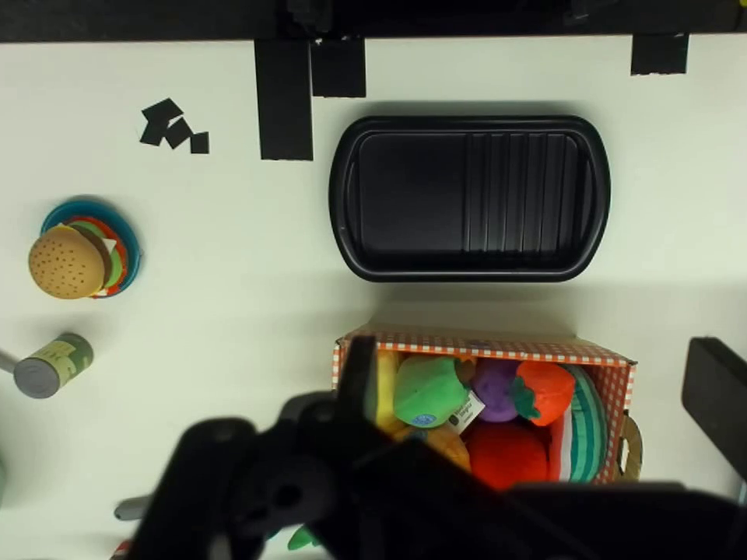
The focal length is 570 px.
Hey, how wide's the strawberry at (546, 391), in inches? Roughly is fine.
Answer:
approximately 2in
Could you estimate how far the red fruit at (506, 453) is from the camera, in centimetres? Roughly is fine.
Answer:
approximately 52cm
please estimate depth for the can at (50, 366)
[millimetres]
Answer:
approximately 548mm
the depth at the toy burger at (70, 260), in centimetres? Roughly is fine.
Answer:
approximately 51cm
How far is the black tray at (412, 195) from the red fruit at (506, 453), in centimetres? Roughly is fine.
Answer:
approximately 26cm
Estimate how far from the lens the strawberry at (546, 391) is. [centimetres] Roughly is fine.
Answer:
approximately 47cm
